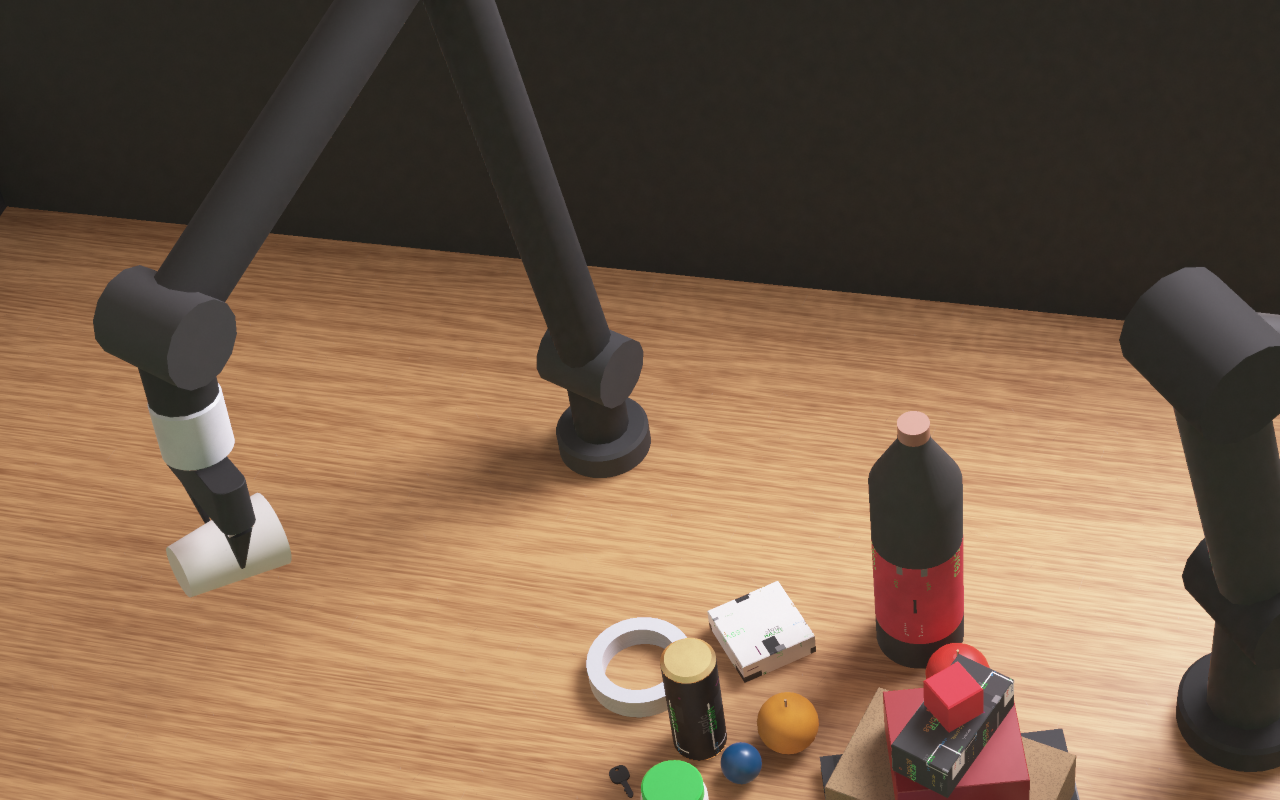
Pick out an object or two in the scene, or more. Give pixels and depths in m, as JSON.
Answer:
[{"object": "can", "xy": [694, 698], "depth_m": 2.083}]

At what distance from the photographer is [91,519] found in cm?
247.5

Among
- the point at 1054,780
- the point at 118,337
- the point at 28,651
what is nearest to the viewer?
the point at 118,337

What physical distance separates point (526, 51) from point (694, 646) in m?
0.741

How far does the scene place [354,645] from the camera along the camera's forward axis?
230.8 centimetres

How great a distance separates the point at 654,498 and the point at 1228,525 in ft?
2.411

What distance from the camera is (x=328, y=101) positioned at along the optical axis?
5.980ft

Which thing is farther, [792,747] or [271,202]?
[792,747]

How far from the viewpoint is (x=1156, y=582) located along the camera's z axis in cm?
225.0

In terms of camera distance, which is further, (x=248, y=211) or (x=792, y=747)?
(x=792, y=747)

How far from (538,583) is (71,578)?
0.519 m

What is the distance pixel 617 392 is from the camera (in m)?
2.356

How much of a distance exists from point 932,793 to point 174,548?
2.294 feet

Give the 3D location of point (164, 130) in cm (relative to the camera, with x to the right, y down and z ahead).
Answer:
(-58.0, -32.8, 270.0)

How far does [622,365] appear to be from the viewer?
2344 millimetres

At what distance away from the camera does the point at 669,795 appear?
200.0 centimetres

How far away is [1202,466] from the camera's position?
1786 millimetres

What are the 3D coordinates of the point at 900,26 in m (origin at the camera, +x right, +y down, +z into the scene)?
(0.270, -0.388, 2.298)
